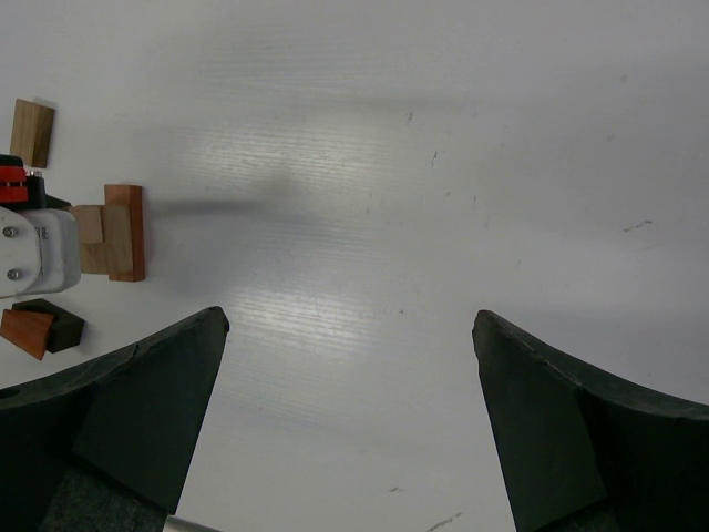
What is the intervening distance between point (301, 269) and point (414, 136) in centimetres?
14.3

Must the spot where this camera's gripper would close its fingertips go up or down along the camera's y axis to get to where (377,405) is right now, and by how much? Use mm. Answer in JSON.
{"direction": "down", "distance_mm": 101}

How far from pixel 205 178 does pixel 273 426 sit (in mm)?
231

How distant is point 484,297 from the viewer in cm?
33.5

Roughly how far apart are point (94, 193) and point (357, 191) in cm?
26.5

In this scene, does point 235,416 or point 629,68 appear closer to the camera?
point 629,68

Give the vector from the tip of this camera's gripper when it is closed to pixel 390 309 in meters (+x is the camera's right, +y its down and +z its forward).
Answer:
(0.028, 0.019, 0.206)

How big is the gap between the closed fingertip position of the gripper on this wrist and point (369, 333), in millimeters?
217

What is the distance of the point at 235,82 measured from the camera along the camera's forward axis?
36.7 centimetres

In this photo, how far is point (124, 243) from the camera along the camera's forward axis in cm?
38.7

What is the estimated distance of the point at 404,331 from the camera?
354mm

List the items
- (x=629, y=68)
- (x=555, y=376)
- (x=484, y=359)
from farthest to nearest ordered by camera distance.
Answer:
(x=629, y=68)
(x=484, y=359)
(x=555, y=376)

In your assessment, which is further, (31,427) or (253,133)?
(253,133)

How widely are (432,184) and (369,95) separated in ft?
0.28

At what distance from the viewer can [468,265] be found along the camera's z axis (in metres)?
0.34

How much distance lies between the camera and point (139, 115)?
15.57 inches

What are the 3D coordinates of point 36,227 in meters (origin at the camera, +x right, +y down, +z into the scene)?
(-0.155, -0.017, 0.203)

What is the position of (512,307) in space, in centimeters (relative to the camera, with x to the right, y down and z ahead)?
(11.3, 3.3, 33.0)

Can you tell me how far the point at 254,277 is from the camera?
384mm

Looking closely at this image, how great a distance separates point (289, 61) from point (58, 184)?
10.61 inches

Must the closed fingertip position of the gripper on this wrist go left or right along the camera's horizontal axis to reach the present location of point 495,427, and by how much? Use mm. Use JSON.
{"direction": "right", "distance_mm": 44}

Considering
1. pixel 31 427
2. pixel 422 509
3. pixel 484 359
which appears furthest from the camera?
pixel 422 509

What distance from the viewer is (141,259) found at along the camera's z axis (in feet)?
1.34

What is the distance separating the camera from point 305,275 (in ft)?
1.22

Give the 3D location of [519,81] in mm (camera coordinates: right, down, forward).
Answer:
(112, -131, 311)

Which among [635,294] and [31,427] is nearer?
[31,427]

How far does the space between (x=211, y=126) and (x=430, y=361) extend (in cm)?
27.4
